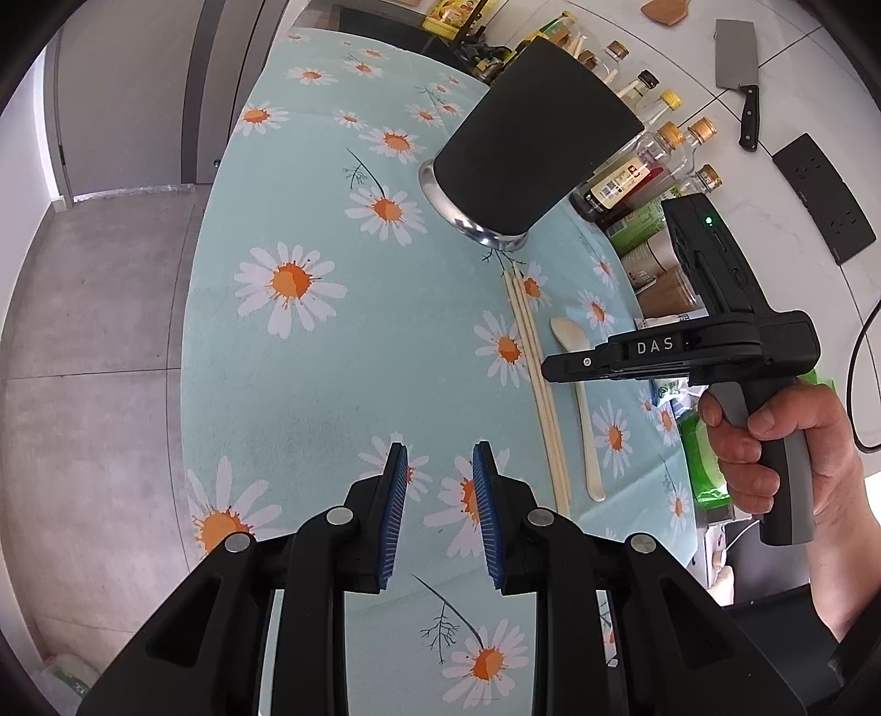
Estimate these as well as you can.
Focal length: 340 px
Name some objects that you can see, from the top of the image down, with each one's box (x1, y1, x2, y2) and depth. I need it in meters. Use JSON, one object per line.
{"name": "black cylindrical container", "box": [433, 38, 644, 236], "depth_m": 0.178}
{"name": "glass sauce bottle", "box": [570, 122, 686, 223], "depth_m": 0.311}

